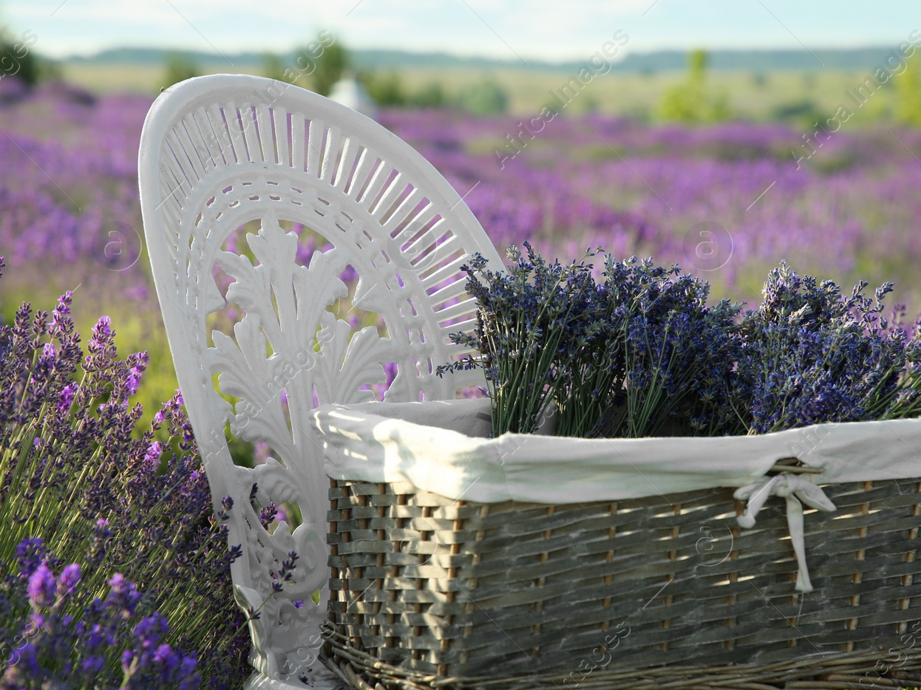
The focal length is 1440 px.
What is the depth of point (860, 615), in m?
1.095
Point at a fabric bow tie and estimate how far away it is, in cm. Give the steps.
Position in the image: (794, 510)
Edges: (770, 479), (814, 590)
Span in pixels = √((814 - 770)² + (590 - 479)²) = 119 px
Physical span ≈ 8.6 cm
Depth = focal length · physical span / span in pixels = 1440 · 8.6 / 119 = 104.1 cm
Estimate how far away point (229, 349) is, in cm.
123.4
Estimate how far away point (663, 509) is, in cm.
102.9
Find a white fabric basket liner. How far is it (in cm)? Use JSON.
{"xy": [623, 461], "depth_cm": 99.3}
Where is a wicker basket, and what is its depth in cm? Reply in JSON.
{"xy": [640, 597], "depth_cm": 103.8}
